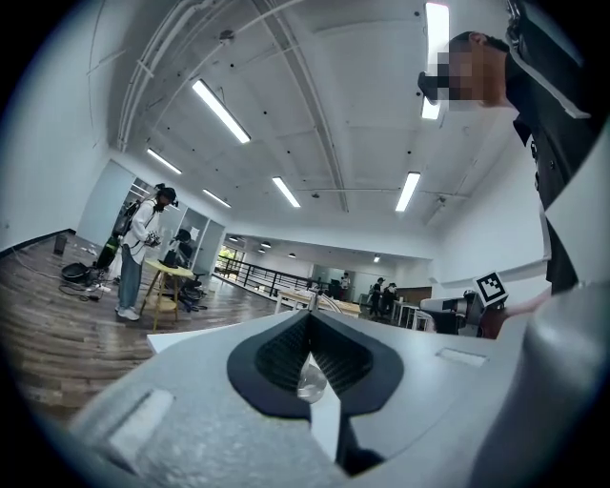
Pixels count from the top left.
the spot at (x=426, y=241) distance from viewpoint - 332 cm
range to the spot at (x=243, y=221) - 601 cm
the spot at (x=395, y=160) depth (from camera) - 228 cm
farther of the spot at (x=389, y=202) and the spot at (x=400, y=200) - the spot at (x=389, y=202)
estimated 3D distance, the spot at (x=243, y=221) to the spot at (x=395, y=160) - 586 cm
